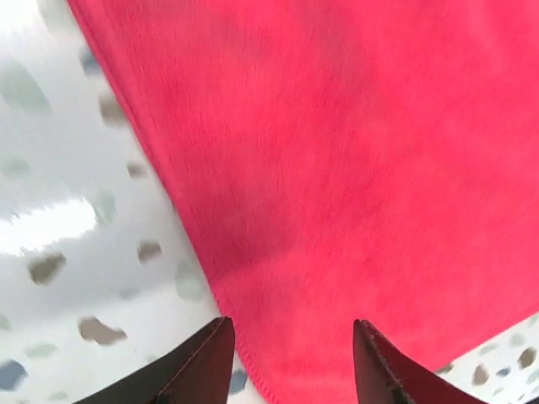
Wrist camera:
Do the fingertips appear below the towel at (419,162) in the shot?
yes
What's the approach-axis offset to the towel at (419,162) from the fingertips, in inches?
about 3.2 in
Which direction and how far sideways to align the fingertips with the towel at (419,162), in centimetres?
right: 5.7 cm
